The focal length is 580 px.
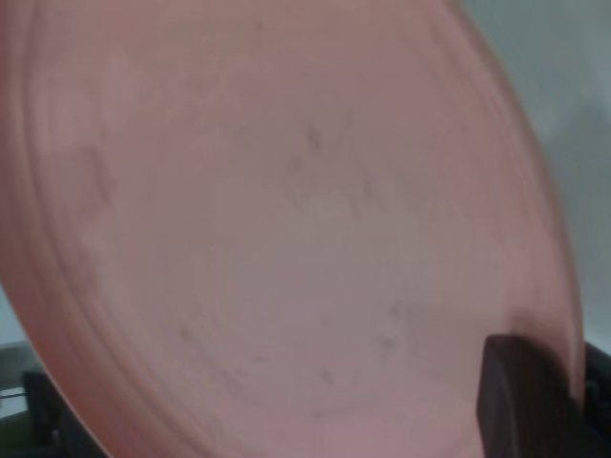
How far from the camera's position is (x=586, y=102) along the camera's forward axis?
194 millimetres

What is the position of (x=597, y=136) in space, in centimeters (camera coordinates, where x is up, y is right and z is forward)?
(3.2, 9.7, 19.2)

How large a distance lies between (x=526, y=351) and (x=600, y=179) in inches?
4.02

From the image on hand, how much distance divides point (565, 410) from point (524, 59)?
0.156 m

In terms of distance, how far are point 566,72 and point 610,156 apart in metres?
0.033

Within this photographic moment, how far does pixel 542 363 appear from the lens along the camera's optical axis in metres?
0.112

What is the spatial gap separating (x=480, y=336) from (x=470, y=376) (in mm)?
12

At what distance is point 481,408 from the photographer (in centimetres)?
11.8

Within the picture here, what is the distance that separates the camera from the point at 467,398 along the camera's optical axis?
0.138 meters

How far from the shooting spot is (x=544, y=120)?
20.9 centimetres

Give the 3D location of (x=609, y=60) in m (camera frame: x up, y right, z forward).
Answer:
(0.055, 0.098, 0.185)

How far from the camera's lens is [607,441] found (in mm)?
105

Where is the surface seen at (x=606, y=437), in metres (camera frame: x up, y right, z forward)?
(-0.037, 0.056, 0.106)

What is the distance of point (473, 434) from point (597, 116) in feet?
0.377

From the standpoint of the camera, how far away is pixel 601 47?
0.187 meters

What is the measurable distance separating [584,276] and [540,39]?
8.4 cm

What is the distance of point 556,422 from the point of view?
9.1cm

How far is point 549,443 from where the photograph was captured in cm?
8.6
